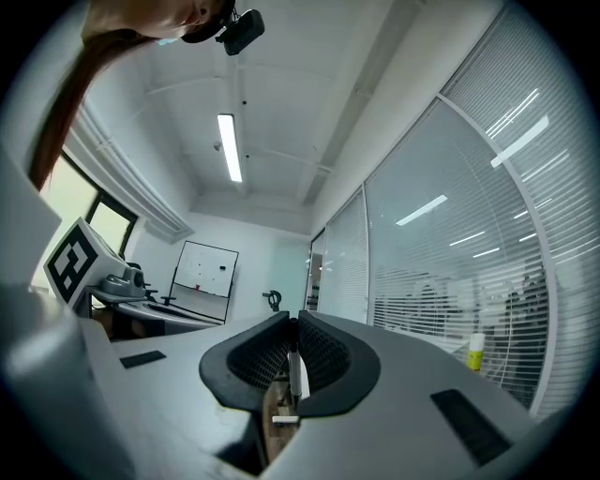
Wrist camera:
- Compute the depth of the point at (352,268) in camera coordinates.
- 4.6 ft.
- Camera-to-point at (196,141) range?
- 6.6 ft.
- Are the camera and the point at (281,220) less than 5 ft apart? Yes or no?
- No.
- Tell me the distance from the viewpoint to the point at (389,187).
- 3.4 ft.
